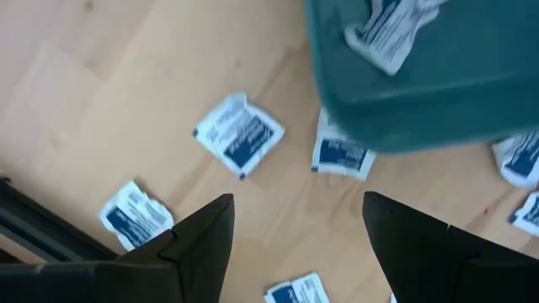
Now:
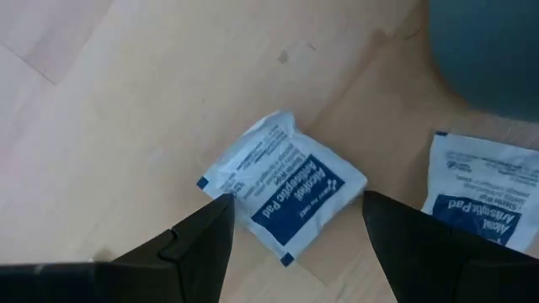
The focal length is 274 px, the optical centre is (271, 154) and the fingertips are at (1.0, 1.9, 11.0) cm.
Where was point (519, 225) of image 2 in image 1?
[366, 155]
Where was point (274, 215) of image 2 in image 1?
[235, 152]
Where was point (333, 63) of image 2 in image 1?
[265, 66]
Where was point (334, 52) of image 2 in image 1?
[265, 60]
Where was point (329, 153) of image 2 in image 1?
[265, 115]
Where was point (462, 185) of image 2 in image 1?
[335, 134]
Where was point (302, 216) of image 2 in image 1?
[251, 152]
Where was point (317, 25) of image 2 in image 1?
[254, 45]
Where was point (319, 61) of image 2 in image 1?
[257, 64]
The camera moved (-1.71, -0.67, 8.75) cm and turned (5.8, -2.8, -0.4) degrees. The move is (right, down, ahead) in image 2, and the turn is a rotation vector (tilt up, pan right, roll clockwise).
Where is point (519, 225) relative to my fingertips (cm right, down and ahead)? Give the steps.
In image 1: (366, 155)
Lens distortion: small
With the camera's turn undone = (366, 155) rotated by (-5.8, 2.8, 0.4) degrees = (382, 184)
Disparity in x = 382 - 519 = -137 px
Pixels from centre = 382 - 271 = 111 px
Depth = (focal length × move right - pixels from centre × move ahead) / disparity = (274 × (-1.71) - 111 × 8.75) / (-137) = (-468.54 - 971.25) / (-137) = -1439.79 / (-137) = 10.5 cm
Right of the camera = (x - centre x) × depth / focal length = (519 - 271) × 10.5 / 274 = 9.5 cm
Down from the camera = (y - centre y) × depth / focal length = (225 - 154) × 10.5 / 274 = 2.7 cm
Offset = (right, down, depth) - fingertips = (9.5, 2.7, 10.5) - (1.0, 1.9, 11.0) = (8.5, 0.8, -0.5) cm
Would the fingertips close on that exact spot? no
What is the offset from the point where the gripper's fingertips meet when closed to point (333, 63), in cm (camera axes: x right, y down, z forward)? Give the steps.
In image 1: (265, 66)
Lens distortion: small
With the camera's turn undone = (265, 66) rotated by (-5.8, 2.8, 0.4) degrees = (279, 96)
Disparity in x = 279 - 333 = -54 px
Pixels from centre = 279 - 271 = 8 px
Depth = (focal length × move right - pixels from centre × move ahead) / disparity = (274 × (-1.71) - 8 × 8.75) / (-54) = (-468.54 - 70) / (-54) = -538.54 / (-54) = 10.0 cm
Right of the camera = (x - centre x) × depth / focal length = (333 - 271) × 10.0 / 274 = 2.3 cm
Down from the camera = (y - centre y) × depth / focal length = (63 - 154) × 10.0 / 274 = -3.3 cm
Offset = (right, down, depth) - fingertips = (2.3, -3.3, 10.0) - (1.0, 1.9, 11.0) = (1.3, -5.2, -1.0) cm
Would the fingertips close on that exact spot? no
